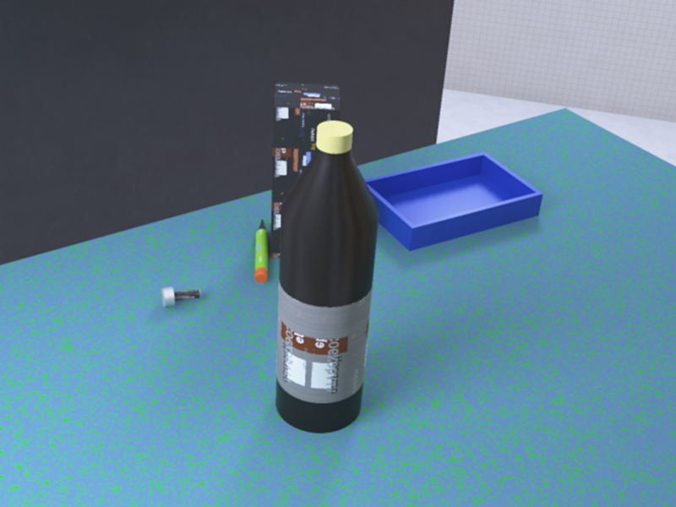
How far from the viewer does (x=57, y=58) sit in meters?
1.416

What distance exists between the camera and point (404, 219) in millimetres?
1232

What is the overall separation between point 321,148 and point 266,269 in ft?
1.215

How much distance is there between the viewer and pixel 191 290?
1.109 meters

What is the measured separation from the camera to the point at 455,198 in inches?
53.05

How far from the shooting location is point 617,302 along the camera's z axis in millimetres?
1166

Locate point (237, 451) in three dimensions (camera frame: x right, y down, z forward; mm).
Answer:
(-97, 190, 923)

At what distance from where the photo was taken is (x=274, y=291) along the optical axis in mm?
1144

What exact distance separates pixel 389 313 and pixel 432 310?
0.052m

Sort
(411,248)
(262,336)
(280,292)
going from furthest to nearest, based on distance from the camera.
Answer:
1. (411,248)
2. (262,336)
3. (280,292)

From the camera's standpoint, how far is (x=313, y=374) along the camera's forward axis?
2.983ft

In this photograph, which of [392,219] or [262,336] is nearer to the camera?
[262,336]

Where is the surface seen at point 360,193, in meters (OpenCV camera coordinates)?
(0.019, -0.052, 0.831)

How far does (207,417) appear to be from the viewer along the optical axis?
3.151ft

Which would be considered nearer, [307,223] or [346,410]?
[307,223]

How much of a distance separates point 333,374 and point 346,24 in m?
0.937

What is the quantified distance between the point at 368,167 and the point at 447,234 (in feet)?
0.704
